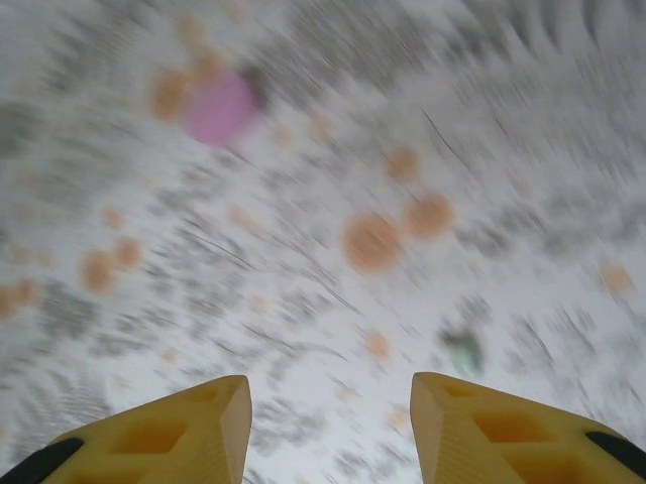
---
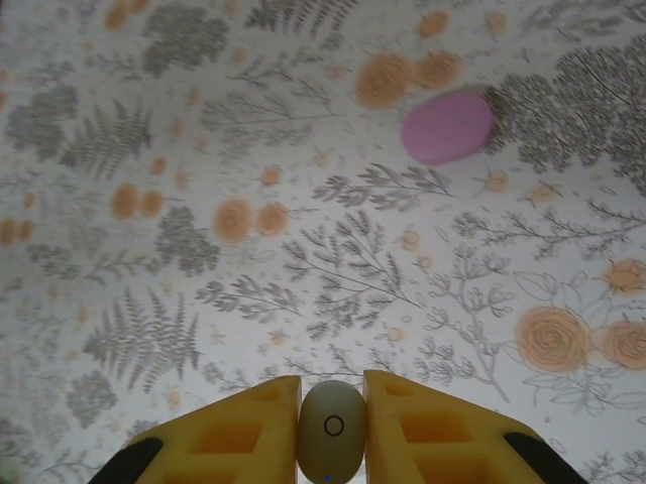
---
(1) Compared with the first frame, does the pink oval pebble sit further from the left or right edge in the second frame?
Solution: left
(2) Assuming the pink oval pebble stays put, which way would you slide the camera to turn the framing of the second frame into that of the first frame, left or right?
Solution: right
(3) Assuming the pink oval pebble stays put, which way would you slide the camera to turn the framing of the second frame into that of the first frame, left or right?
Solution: right
